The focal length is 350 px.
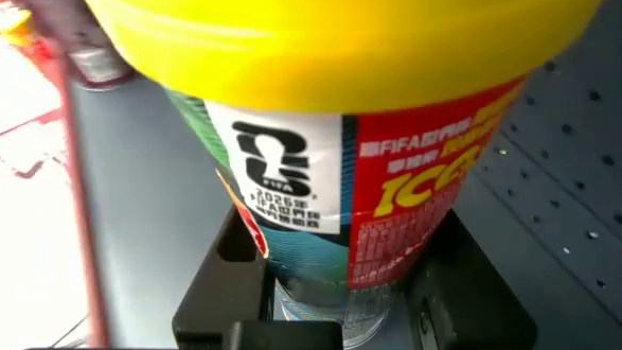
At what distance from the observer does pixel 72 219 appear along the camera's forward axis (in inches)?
11.16

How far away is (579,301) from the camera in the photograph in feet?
0.760

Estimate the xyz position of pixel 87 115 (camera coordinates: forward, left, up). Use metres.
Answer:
(0.340, 0.219, 0.059)

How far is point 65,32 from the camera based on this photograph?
30.2 cm

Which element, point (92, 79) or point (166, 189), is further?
point (92, 79)

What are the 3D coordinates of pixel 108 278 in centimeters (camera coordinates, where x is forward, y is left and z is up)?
(24.9, 14.4, -7.4)

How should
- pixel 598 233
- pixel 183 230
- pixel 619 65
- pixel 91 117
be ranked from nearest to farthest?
pixel 619 65
pixel 598 233
pixel 183 230
pixel 91 117

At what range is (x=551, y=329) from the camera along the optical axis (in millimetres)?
225

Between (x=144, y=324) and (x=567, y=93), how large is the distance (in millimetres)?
298

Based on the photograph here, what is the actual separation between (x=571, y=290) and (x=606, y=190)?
74 mm

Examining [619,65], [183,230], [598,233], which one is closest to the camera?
[619,65]

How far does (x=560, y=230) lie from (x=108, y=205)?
335 mm

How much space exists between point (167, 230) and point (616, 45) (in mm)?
296

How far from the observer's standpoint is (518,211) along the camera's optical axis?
0.863ft

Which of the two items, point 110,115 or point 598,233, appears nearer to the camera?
point 598,233

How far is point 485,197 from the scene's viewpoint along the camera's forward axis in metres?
0.278

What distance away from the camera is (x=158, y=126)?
330mm

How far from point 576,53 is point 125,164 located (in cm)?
33.2

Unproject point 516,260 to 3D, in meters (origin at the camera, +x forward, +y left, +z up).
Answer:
(0.249, -0.145, -0.060)

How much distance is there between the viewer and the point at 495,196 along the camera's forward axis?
27.8 cm

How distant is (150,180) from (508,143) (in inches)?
11.11

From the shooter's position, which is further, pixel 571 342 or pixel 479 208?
pixel 479 208

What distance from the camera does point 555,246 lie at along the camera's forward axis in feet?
0.800
